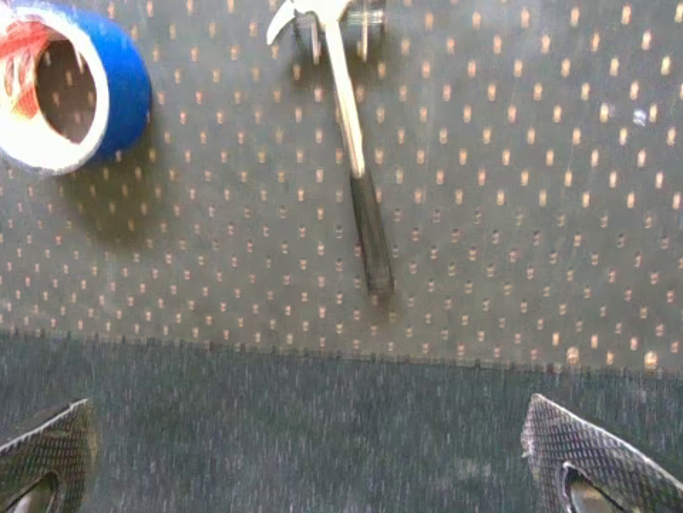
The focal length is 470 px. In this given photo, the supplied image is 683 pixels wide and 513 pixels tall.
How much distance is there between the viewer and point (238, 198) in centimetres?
31.7

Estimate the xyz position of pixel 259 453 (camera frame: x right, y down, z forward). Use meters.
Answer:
(-0.050, 0.121, 0.281)

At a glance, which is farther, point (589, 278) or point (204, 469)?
point (589, 278)

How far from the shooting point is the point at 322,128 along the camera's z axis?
0.957ft

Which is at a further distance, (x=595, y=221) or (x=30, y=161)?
(x=595, y=221)

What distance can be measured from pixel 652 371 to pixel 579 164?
0.164 m

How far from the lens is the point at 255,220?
32.3 centimetres

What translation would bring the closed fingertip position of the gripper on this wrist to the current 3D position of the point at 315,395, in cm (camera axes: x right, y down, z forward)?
(-1.2, 6.5, 22.5)

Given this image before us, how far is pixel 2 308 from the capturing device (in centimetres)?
38.3

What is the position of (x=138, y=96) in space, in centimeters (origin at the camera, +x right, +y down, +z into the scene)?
(-12.6, -9.9, 28.1)

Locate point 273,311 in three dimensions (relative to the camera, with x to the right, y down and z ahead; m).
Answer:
(-0.052, 0.042, 0.351)

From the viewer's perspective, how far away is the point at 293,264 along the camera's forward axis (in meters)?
0.334

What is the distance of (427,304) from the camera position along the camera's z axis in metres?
0.335

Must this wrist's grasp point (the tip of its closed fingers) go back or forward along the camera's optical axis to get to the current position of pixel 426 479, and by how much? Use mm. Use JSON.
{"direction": "forward", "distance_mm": 168}

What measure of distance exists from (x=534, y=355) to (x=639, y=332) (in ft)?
0.223

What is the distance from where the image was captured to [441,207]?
11.97 inches

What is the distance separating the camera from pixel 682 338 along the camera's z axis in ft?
1.069

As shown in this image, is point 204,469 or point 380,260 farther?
point 380,260

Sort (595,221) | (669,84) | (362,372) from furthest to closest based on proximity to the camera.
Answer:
(362,372), (595,221), (669,84)

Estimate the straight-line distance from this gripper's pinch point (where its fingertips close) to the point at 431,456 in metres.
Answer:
0.210

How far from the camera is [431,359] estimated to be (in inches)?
13.93

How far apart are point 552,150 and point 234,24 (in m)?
0.202

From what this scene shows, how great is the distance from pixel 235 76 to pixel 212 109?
0.026 meters

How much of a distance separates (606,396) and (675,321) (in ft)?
0.219

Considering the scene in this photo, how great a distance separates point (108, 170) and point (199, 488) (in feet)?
0.717

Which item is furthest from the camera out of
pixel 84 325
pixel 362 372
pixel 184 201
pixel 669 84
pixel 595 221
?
pixel 84 325

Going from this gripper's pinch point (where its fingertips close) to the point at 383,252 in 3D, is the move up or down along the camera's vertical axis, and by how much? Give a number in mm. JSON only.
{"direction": "up", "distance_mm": 34}
